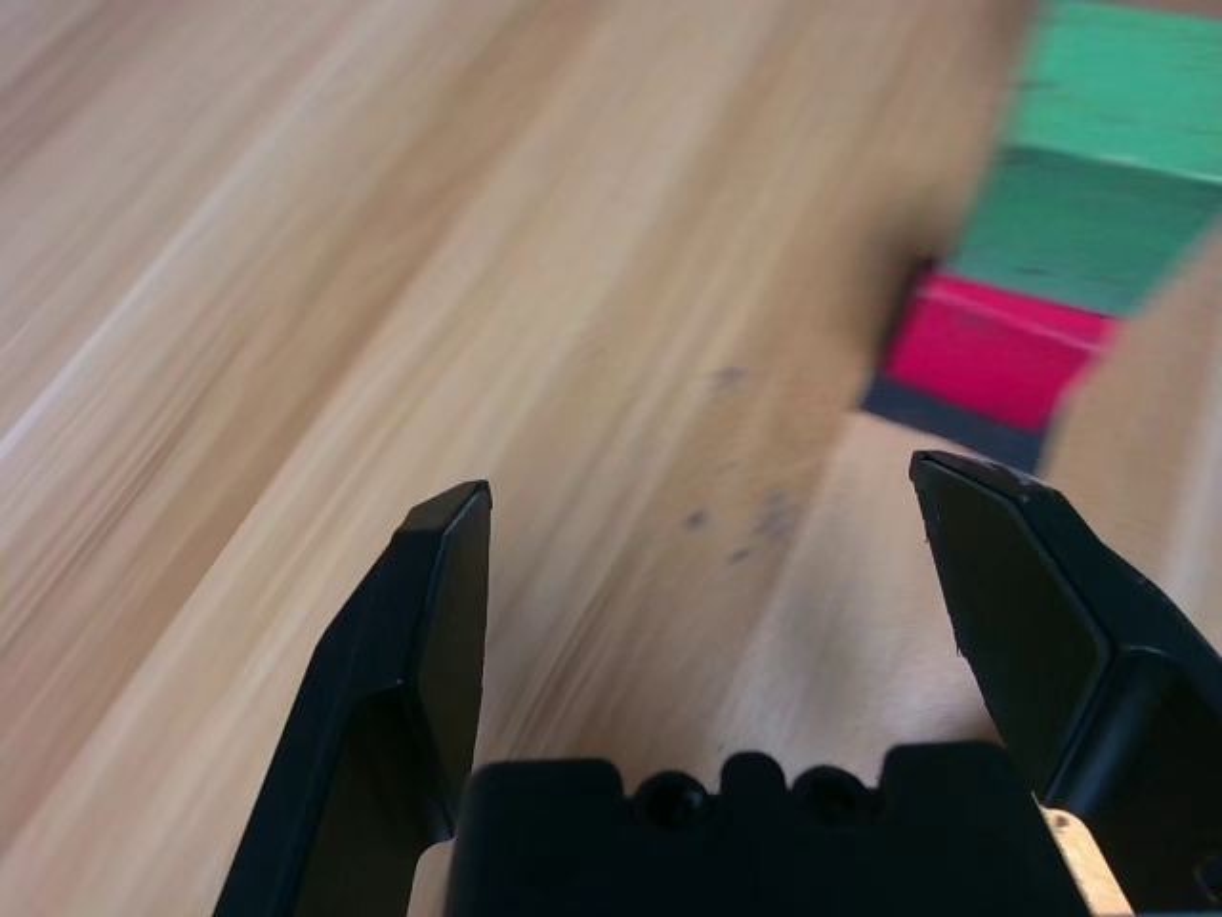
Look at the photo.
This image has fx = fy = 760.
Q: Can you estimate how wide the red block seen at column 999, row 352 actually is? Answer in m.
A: In reality, the red block seen at column 999, row 352 is 0.040 metres wide.
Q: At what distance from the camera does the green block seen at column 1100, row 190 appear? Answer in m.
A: The scene depth at the green block seen at column 1100, row 190 is 0.143 metres.
